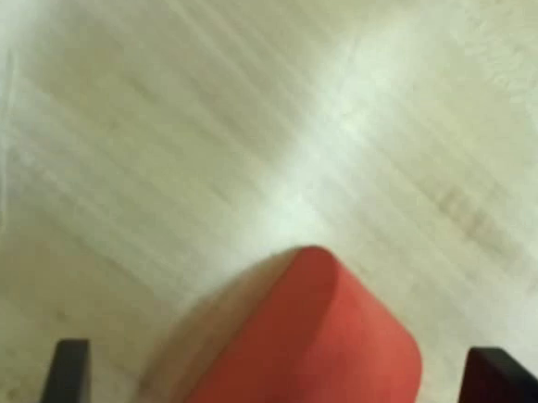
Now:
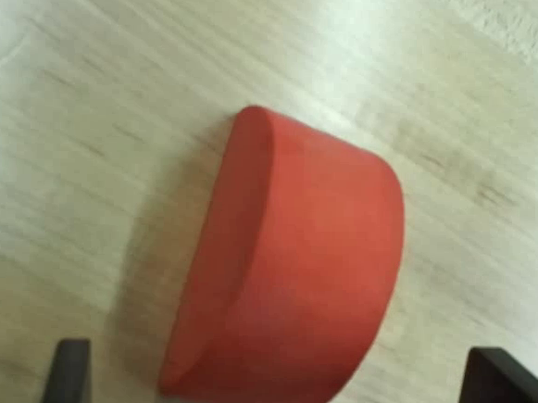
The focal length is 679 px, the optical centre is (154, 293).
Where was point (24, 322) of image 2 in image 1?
[139, 333]
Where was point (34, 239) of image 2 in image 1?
[159, 262]
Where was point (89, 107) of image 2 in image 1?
[222, 154]
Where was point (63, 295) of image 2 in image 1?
[175, 315]
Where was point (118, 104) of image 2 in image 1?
[247, 155]
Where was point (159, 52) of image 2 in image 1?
[287, 115]
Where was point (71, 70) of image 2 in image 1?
[213, 120]
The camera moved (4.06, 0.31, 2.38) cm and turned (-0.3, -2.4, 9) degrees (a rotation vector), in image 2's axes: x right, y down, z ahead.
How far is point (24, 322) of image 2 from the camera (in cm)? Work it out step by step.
Same point in image 1: (139, 333)
Lens distortion: small
With the camera's turn undone = (139, 333) rotated by (0.3, 2.4, -9) degrees = (173, 329)
Disparity in x = 173 - 24 = 149 px
Pixels from centre = 173 - 154 = 19 px
Depth = (focal length * move right - pixels from centre * move ahead) / disparity = (679 * 4.06 - 19 * 2.38) / 149 = (2756.74 - 45.22) / 149 = 2711.52 / 149 = 18.2 cm
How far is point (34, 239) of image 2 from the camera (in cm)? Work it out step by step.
Same point in image 1: (159, 262)
Lens distortion: small
With the camera's turn undone = (159, 262) rotated by (0.3, 2.4, -9) degrees = (182, 256)
Disparity in x = 182 - 34 = 148 px
Pixels from centre = 182 - 154 = 28 px
Depth = (focal length * move right - pixels from centre * move ahead) / disparity = (679 * 4.06 - 28 * 2.38) / 148 = (2756.74 - 66.64) / 148 = 2690.1 / 148 = 18.2 cm
